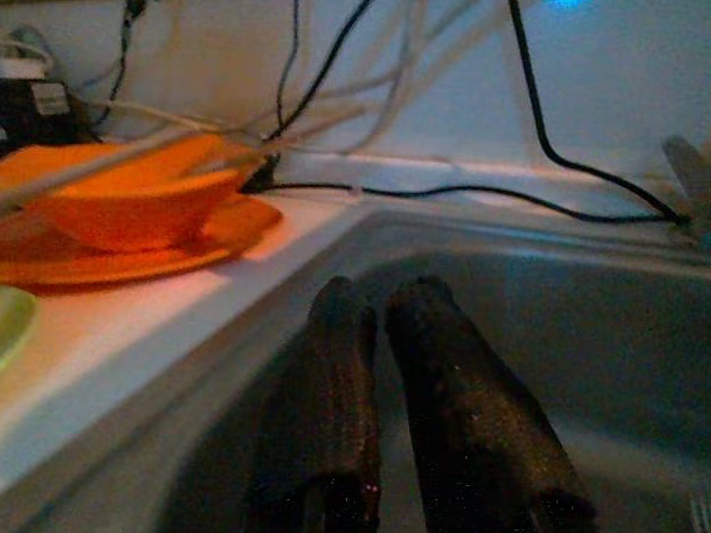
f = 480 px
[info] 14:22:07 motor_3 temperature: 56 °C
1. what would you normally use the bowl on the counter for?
it's normally used for holding or serving food.
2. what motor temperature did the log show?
56 °c
3. How far is the surface at (630, 166) from me, looking through this camera?
about 38.9 cm
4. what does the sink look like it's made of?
it looks like it's made of metal, probably stainless steel.
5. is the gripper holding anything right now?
no, it doesn't seem to be holding anything.
